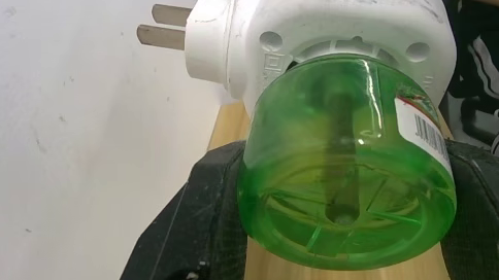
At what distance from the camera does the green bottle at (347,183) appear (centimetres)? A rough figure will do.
Roughly 7 centimetres.

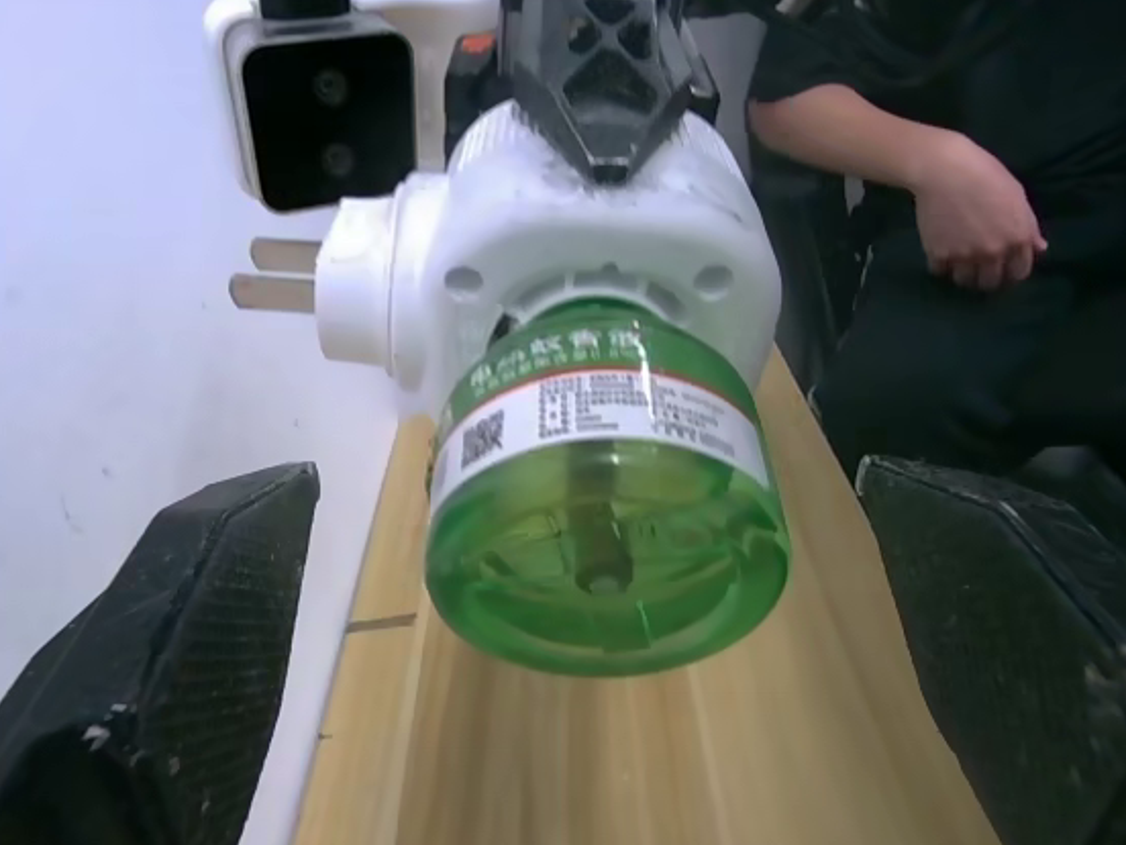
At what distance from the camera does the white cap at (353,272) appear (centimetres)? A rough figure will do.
Roughly 12 centimetres.

